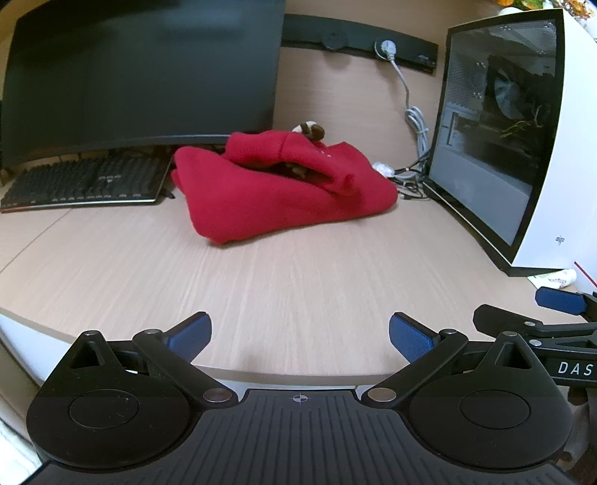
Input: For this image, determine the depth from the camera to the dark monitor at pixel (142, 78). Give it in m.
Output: The camera is 0.368 m from the dark monitor at pixel (142, 78).
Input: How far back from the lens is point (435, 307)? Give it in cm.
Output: Depth: 27.3 cm.
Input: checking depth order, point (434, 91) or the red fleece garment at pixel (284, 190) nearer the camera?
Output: Looks like the red fleece garment at pixel (284, 190).
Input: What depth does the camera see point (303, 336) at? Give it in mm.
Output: Close to 230 mm.
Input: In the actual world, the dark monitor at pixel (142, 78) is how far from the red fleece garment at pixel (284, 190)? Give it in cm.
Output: Straight line: 33.4 cm.
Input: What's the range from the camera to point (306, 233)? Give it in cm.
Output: About 38.4 cm from the camera.
